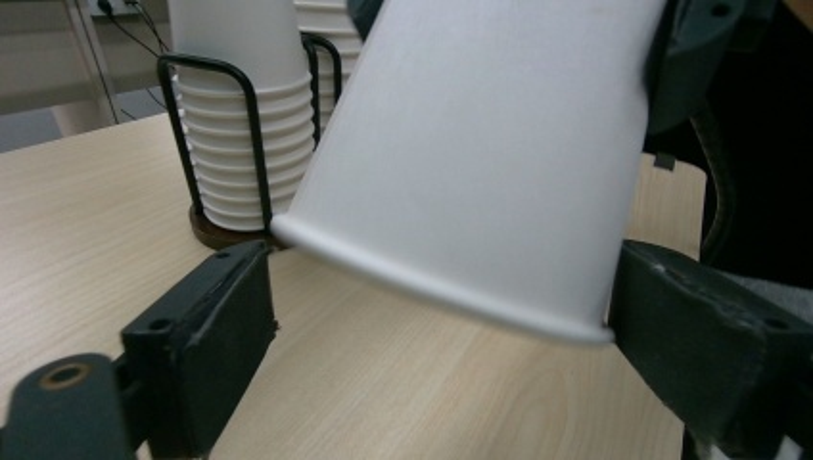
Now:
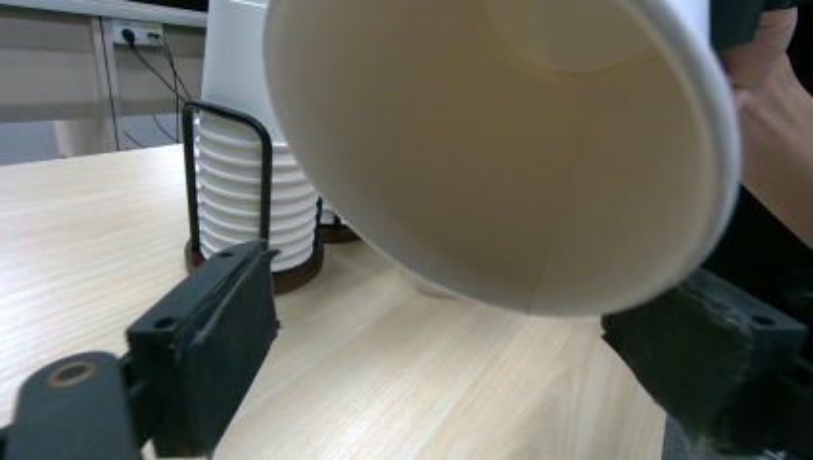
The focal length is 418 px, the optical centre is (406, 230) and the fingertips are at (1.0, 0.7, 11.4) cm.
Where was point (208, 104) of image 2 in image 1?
[181, 55]
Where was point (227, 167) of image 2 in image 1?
[214, 122]
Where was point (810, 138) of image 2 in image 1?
out of view
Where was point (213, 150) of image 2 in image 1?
[197, 106]
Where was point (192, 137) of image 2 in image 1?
[173, 95]
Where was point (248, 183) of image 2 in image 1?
[238, 136]
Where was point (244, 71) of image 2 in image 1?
[214, 16]
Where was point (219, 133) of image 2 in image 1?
[199, 86]
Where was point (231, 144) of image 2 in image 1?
[213, 97]
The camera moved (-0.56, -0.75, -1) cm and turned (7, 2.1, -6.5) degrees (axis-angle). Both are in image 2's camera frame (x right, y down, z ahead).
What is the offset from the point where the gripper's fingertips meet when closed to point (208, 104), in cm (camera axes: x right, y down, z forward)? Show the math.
In image 1: (181, 55)
Lens distortion: small
With the camera's turn undone = (181, 55) rotated by (-7, -2.1, 6.5) degrees = (190, 85)
Disparity in y = 85 − 104 = -19 px
Pixels from centre = 85 − 230 = -145 px
Depth = (focal length × move down − pixels from centre × move ahead) ÷ disparity = (418 × (-0.75) − (-145) × (-1)) ÷ (-19) = (-313.5 − 145) ÷ (-19) = -458.5 ÷ (-19) = 24.1 cm
Right of the camera = (x − centre x) × depth ÷ focal length = (208 − 406) × 24.1 ÷ 418 = -11.4 cm
Down from the camera = (y − centre y) × depth ÷ focal length = (104 − 230) × 24.1 ÷ 418 = -7.3 cm
From the fingertips = (right, down, depth) − fingertips = (-11.4, -7.3, 24.1) − (1.0, 0.7, 11.4) = (-12.4, -8.0, 12.7) cm
Between the fingers? no
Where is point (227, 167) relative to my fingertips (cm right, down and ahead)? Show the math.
In image 1: (214, 122)
Lens distortion: small
With the camera's turn undone = (214, 122) rotated by (-7, -2.1, 6.5) degrees = (211, 152)
Disparity in x = 211 − 227 = -16 px
Pixels from centre = 211 − 406 = -195 px
Depth = (focal length × move right − pixels from centre × move ahead) ÷ disparity = (418 × (-0.56) − (-195) × (-1)) ÷ (-16) = (-234.08 − 195) ÷ (-16) = -429.08 ÷ (-16) = 26.8 cm
Right of the camera = (x − centre x) × depth ÷ focal length = (227 − 406) × 26.8 ÷ 418 = -11.5 cm
Down from the camera = (y − centre y) × depth ÷ focal length = (167 − 230) × 26.8 ÷ 418 = -4.0 cm
From the fingertips = (right, down, depth) − fingertips = (-11.5, -4.0, 26.8) − (1.0, 0.7, 11.4) = (-12.5, -4.7, 15.4) cm
Between the fingers? no
